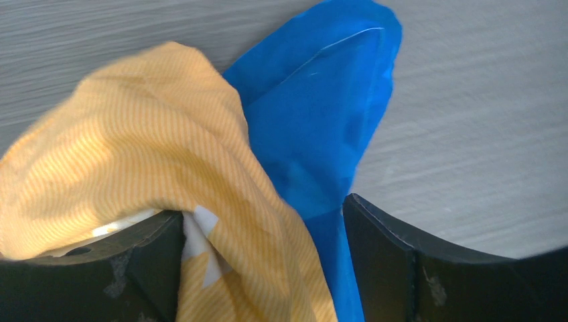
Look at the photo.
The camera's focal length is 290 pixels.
### Compute the depth of pixel [39, 119] in camera coordinates. (Unit: millimeters)
225 mm.

### What's the depth to pixel [142, 236] (millimeters)?
88 mm.

### Next: depth of pixel [31, 51] minus depth of pixel [207, 151]. (Unit: millimeters)
92 mm.

### From the camera's point of view, is pixel [392, 94] more than 600 mm away? (Y/N)
N.

